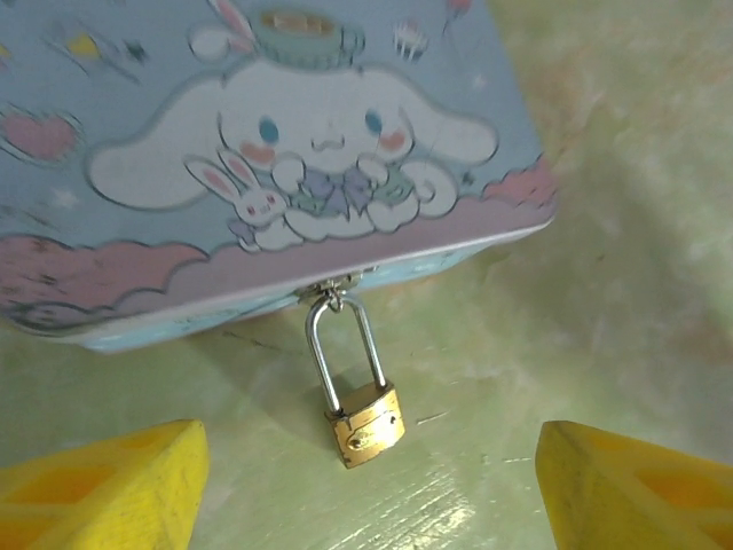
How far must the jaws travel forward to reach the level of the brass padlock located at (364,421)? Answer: Close to 2.2 in.
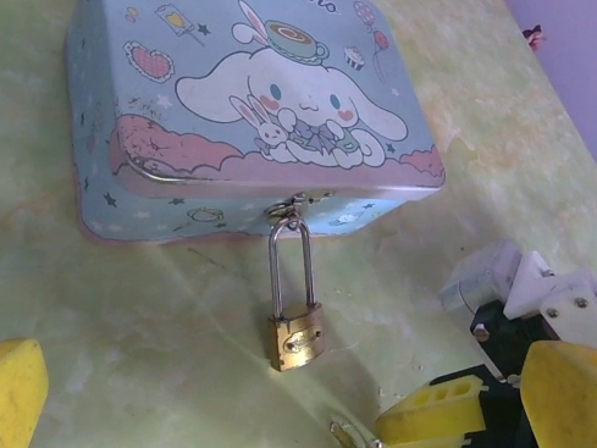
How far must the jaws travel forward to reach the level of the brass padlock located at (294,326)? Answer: Close to 3.9 in.
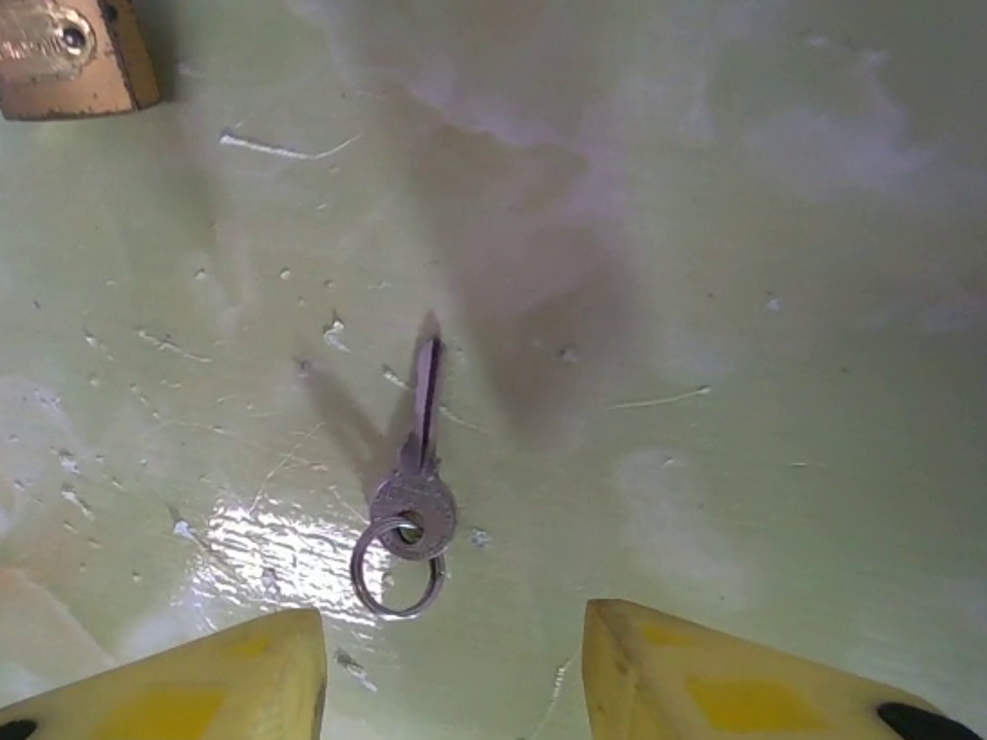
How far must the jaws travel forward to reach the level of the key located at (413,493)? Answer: Close to 0.9 in.
